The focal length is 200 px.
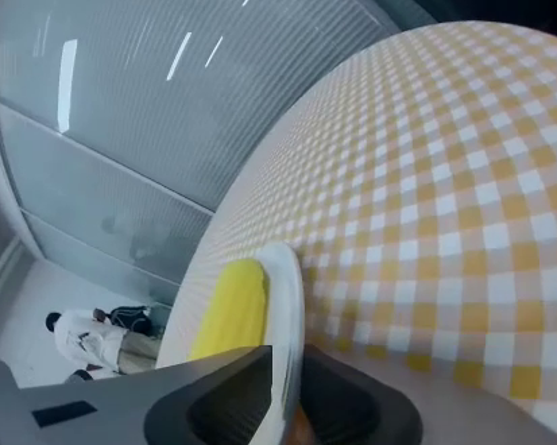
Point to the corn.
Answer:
(225,304)

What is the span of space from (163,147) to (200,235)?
22.41 inches

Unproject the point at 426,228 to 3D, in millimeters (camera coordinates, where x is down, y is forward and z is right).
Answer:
(1, 84, 70)

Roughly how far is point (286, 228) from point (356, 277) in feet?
0.360

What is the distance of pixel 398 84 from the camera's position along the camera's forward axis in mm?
160

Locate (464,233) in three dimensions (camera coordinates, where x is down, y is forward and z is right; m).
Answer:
(0.003, 0.067, 0.077)

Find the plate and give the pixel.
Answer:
[282, 308]

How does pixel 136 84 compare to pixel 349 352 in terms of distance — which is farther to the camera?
pixel 136 84

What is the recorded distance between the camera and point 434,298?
65mm

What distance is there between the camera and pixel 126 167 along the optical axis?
33.93 inches

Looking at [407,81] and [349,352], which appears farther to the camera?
[407,81]

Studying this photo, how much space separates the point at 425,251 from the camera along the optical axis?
0.079m

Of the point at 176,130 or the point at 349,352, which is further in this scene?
the point at 176,130

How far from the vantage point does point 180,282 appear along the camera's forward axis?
169.4cm

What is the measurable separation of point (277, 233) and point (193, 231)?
1080 millimetres

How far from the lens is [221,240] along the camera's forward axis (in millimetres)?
447

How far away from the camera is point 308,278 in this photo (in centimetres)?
13.9

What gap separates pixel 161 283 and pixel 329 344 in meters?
2.094

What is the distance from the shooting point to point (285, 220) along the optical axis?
220 mm
